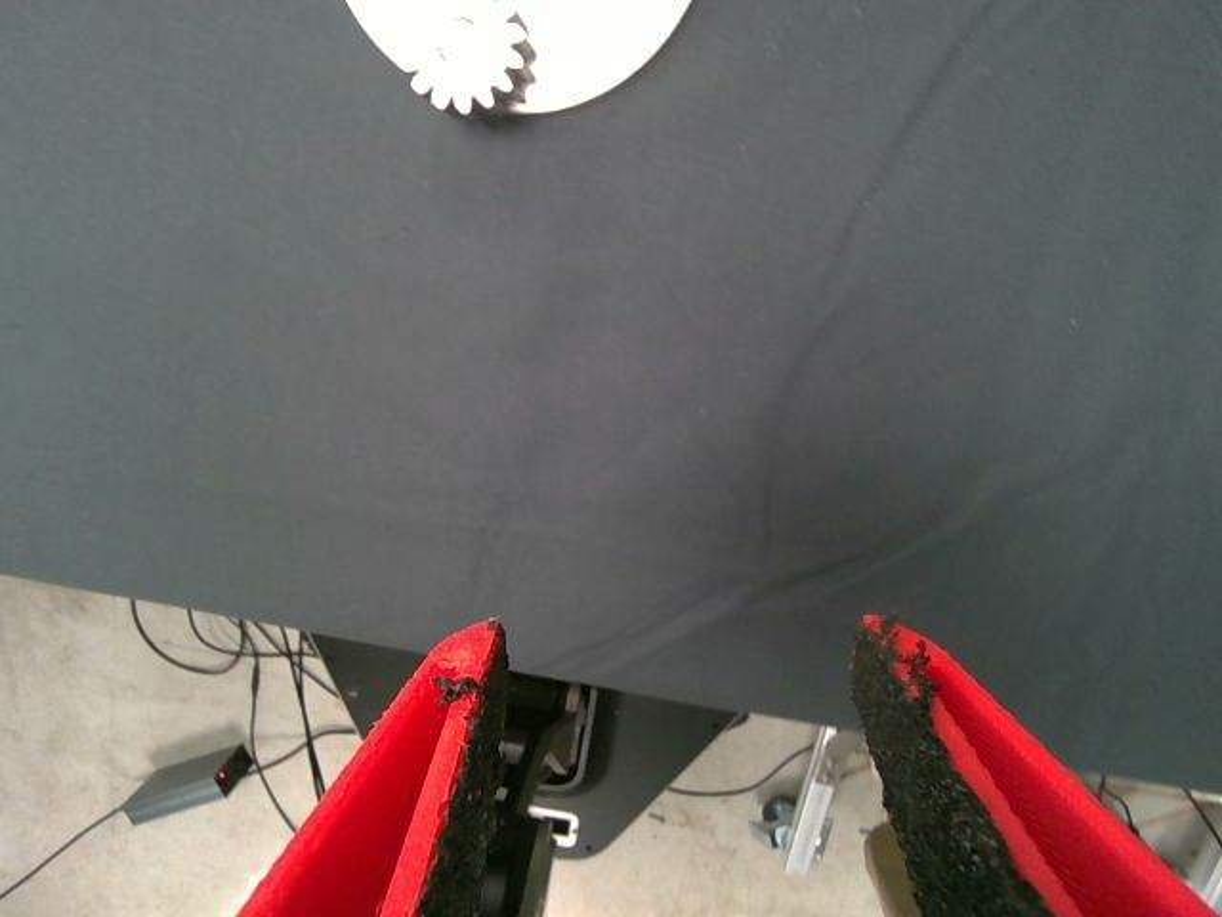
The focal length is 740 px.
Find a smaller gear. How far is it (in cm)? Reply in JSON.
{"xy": [472, 58], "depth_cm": 23.8}
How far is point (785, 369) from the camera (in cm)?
29.3
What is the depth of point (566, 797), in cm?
94.0
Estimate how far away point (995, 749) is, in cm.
7.2
